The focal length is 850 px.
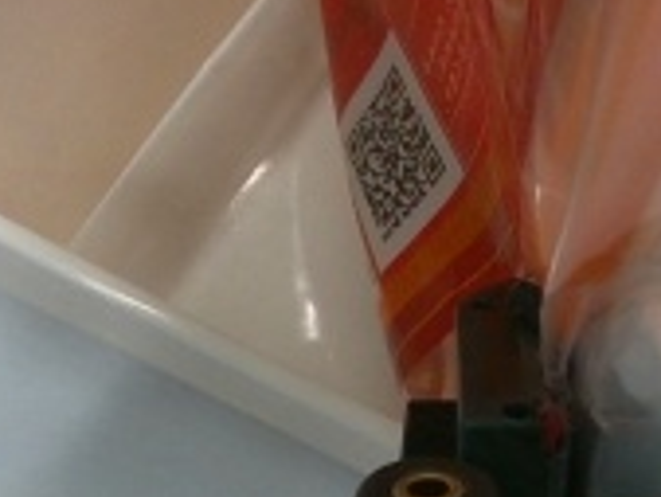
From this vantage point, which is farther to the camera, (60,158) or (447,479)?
(60,158)

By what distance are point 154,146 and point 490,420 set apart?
122 millimetres

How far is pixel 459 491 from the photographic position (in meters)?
0.071

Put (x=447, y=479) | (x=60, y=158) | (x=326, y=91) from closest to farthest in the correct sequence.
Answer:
(x=447, y=479) < (x=60, y=158) < (x=326, y=91)

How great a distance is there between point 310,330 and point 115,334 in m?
0.035

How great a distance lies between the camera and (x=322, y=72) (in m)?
0.195

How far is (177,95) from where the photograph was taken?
188 millimetres

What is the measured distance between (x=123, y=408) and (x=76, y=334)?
0.058 feet

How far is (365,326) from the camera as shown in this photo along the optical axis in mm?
167

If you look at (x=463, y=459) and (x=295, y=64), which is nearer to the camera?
(x=463, y=459)

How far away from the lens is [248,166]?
18.4cm

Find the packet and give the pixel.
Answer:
(432, 95)

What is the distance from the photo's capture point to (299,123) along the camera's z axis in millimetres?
189

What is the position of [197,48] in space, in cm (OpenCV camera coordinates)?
(-2.6, -4.1, 18.6)

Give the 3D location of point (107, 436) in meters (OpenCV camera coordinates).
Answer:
(-0.039, 0.034, 0.158)

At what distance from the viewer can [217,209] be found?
17.9 centimetres

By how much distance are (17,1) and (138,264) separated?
0.184ft

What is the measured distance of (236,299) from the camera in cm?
17.0
